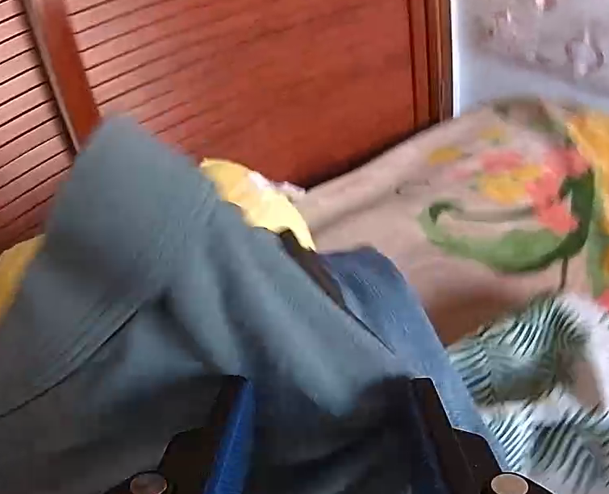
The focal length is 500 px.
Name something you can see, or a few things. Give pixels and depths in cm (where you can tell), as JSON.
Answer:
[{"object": "blue denim garment", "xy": [373, 298]}, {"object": "pants", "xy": [138, 330], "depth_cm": 12.0}]

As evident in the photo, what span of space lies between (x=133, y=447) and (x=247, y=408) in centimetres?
3.5

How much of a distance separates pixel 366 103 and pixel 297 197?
484mm

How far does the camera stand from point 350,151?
1104 mm

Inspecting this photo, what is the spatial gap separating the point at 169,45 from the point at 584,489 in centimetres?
77.2

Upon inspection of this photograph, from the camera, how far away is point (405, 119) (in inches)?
47.69

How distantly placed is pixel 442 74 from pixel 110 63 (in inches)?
35.08

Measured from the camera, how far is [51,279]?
0.394ft

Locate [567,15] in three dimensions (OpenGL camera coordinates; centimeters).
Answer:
(86.6, 78.8, -138.2)

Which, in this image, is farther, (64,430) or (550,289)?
(550,289)

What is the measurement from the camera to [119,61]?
25.81 inches

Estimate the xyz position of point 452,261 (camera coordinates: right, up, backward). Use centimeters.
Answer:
(18.4, -1.7, -60.5)

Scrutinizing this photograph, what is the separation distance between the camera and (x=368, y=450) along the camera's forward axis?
11.9 centimetres

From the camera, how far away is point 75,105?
2.076 feet

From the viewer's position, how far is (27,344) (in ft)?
0.397

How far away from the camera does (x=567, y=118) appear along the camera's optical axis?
844mm

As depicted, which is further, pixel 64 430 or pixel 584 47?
pixel 584 47

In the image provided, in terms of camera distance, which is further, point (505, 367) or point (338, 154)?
point (338, 154)
